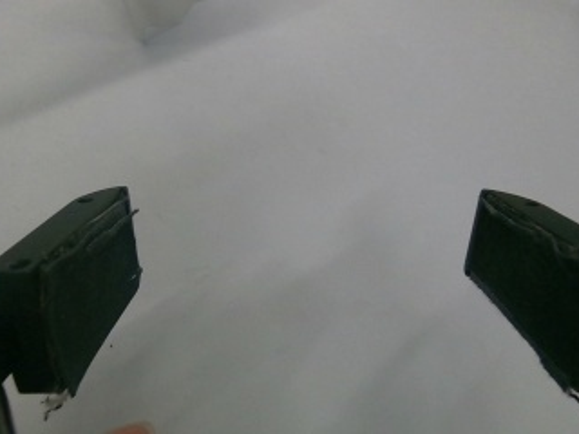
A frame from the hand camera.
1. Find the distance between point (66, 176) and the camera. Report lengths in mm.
141mm.
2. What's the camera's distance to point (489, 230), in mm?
90mm.
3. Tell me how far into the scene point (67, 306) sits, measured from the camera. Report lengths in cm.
6.8cm.
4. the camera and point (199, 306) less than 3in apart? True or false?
False.
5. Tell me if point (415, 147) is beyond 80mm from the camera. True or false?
True.
